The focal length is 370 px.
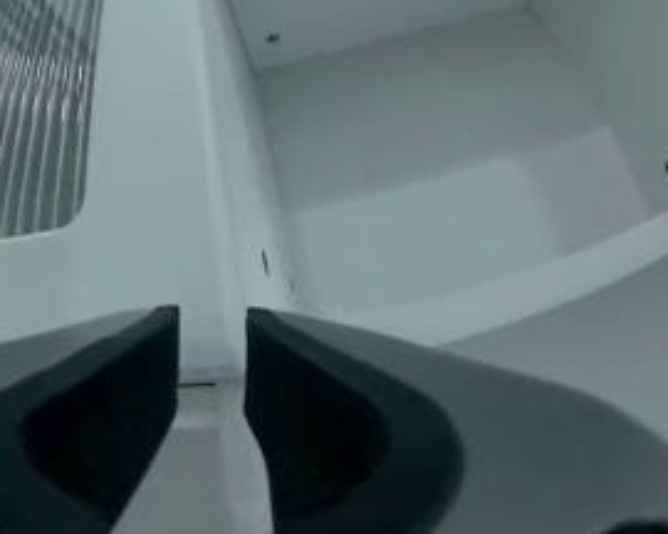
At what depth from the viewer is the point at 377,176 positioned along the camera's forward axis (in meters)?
0.400

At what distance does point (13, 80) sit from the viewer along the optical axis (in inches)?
5.91

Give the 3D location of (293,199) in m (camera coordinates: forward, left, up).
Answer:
(0.396, 0.041, 0.070)

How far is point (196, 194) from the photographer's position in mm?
135

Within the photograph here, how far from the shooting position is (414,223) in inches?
15.47

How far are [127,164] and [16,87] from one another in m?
0.119

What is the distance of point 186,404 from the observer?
13.9cm

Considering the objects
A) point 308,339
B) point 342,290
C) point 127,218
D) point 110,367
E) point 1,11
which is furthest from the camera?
point 342,290

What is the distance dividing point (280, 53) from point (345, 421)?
0.421 m

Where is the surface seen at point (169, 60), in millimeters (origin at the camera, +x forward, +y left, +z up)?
(136, 70, 89)

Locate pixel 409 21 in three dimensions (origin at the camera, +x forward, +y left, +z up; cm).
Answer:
(40.2, -11.0, 28.6)

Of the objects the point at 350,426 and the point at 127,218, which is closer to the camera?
the point at 350,426

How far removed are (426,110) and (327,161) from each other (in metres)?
0.130

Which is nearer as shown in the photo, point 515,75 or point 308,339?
point 308,339

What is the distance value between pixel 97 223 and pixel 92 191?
14 mm

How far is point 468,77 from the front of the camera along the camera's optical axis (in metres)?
0.415

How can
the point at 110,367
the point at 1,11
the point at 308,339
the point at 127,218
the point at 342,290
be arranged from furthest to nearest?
the point at 342,290, the point at 1,11, the point at 127,218, the point at 308,339, the point at 110,367

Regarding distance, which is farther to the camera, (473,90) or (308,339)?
(473,90)

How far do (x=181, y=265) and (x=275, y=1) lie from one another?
0.318 metres

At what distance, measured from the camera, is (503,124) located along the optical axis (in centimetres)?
40.6

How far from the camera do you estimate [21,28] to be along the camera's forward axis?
0.511ft

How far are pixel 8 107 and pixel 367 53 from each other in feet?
1.327

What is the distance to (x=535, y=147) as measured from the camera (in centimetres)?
40.2
